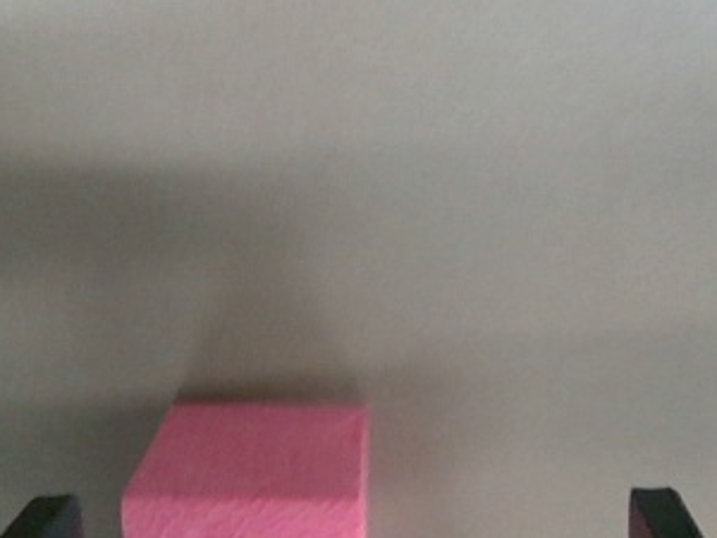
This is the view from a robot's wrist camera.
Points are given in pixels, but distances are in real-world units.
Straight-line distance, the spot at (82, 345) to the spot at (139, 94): 7.8 centimeters.
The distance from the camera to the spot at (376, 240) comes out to 27.9 centimeters.
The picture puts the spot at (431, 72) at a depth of 26.8 centimeters.
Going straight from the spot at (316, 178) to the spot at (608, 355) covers 10.6 centimeters.
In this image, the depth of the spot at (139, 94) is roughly 27.0 centimeters.
